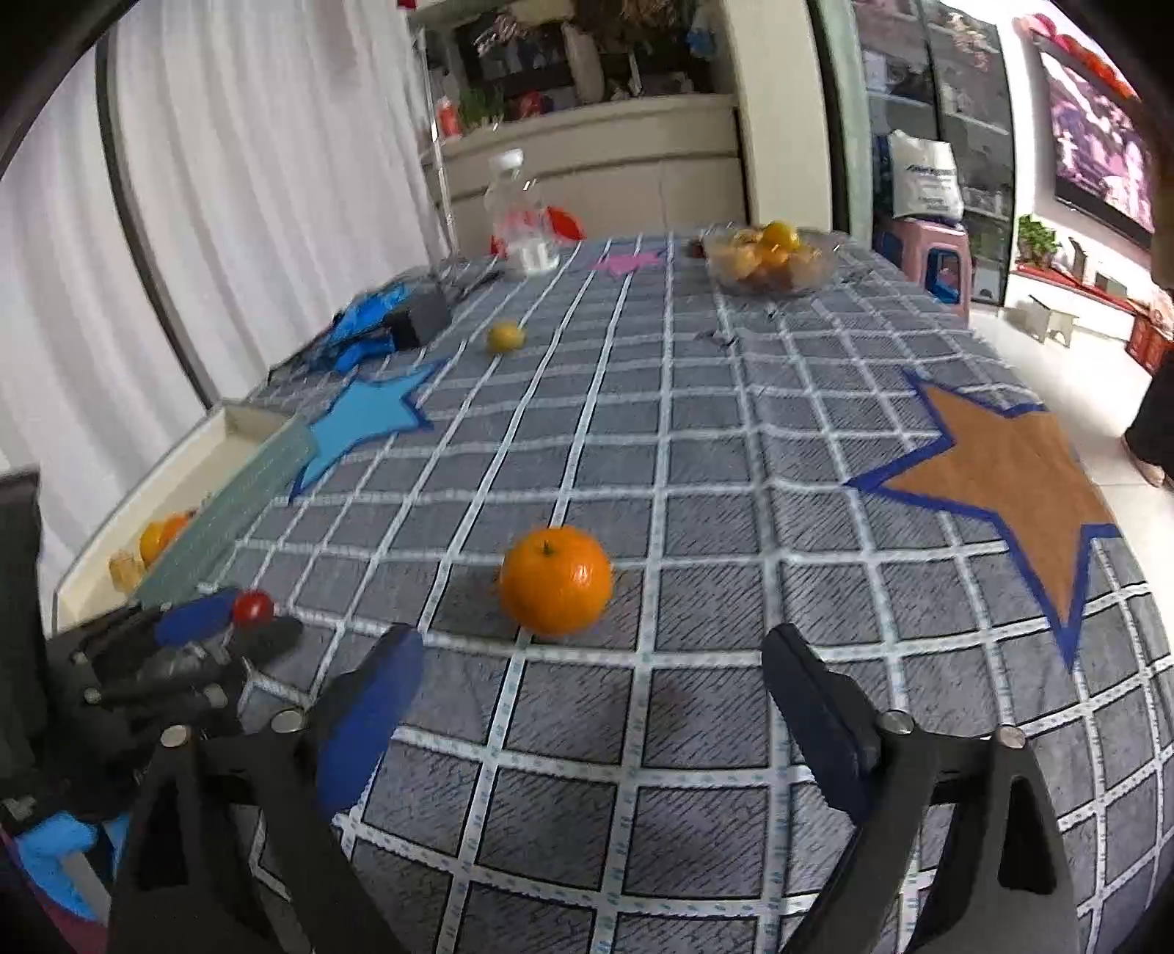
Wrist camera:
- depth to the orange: 13.5 cm
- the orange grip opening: 3.6 cm
